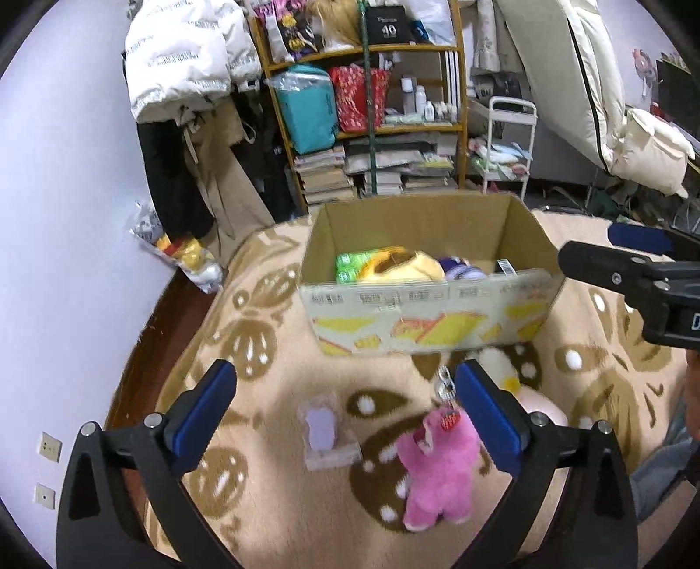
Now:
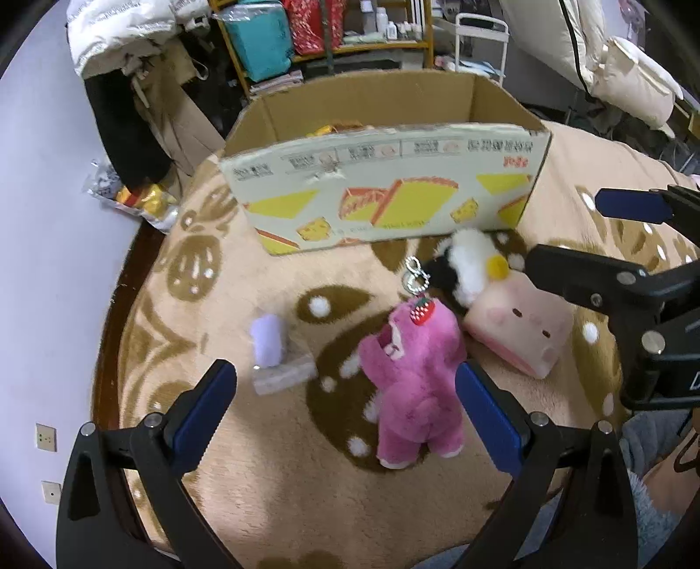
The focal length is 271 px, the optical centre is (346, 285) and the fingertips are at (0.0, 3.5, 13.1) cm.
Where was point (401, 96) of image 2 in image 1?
[446, 217]
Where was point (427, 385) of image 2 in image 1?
[448, 473]
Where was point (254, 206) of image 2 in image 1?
[322, 321]
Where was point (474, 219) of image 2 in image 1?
[497, 337]
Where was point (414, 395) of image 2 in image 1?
[437, 479]
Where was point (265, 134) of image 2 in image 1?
[325, 244]
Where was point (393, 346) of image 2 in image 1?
[424, 442]
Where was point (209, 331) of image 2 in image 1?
[262, 411]
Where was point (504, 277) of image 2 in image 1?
[515, 391]
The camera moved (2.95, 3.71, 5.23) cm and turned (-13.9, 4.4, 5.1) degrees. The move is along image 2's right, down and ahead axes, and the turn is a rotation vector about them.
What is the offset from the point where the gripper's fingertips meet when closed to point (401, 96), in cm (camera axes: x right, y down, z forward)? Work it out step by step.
Match in image 1: (446, 217)
Lens distortion: too large to triangulate
Depth ≈ 23.7 cm
Right of the camera ≈ 6.0 cm
Down from the camera ≈ -20.5 cm
From the fingertips = (right, down, depth) − fingertips = (6.0, -20.5, 23.7) − (0.0, 3.5, 13.1) = (6.0, -24.0, 10.6) cm
Would closing now pinch that exact spot? no
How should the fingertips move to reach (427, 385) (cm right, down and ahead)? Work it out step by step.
Match in image 1: (448, 473)
Lens distortion: too large to triangulate
Depth ≈ 15.0 cm
Right of the camera ≈ 4.9 cm
Down from the camera ≈ 6.0 cm
From the fingertips = (right, down, depth) − fingertips = (4.9, 6.0, 15.0) − (0.0, 3.5, 13.1) = (4.9, 2.5, 1.9) cm
Would closing now pinch that exact spot? no
